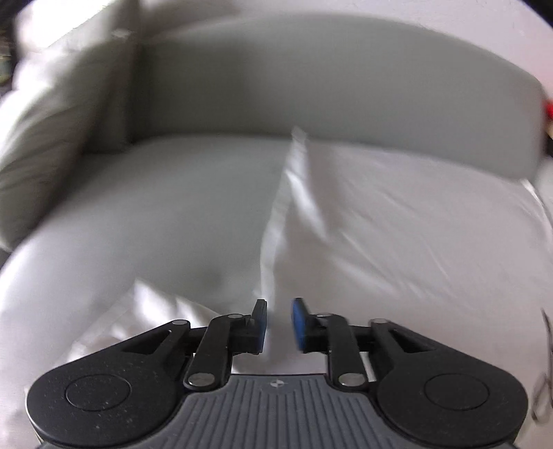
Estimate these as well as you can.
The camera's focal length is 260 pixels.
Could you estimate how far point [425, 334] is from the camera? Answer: It's about 0.141 meters away.
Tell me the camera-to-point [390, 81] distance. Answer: Point [390, 81] sits about 0.360 meters away.
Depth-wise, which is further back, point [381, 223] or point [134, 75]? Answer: point [134, 75]
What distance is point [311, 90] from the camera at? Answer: 0.404 meters or so.
